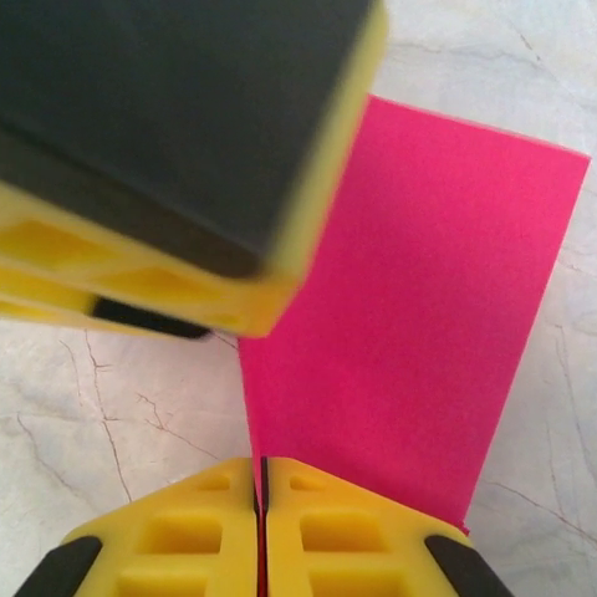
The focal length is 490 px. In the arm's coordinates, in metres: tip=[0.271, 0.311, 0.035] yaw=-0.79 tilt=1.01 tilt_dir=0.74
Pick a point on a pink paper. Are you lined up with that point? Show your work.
Pink paper: pixel (377, 384)
Spot straight below the gripper: (254, 505)
Error right in the picture ≈ 0.033 m
Error up in the picture ≈ 0.029 m
Picture right, in the arm's axes = (cos(yaw), sin(yaw)) = (cos(-0.79), sin(-0.79)) = (0.704, -0.710)
Picture up, in the arm's axes = (-sin(yaw), cos(yaw)) = (0.710, 0.704)
Move = error right * picture right + error up * picture up = 0.033 * (0.704, -0.710) + 0.029 * (0.710, 0.704) = (0.044, -0.003) m
New position = tip + move = (0.271, 0.311) + (0.044, -0.003) = (0.315, 0.308) m
Length of the move = sqrt(0.044^2 + (-0.003)^2) = 0.044 m
Lined up (within 0.02 m)? 0.044 >= 0.02, so no
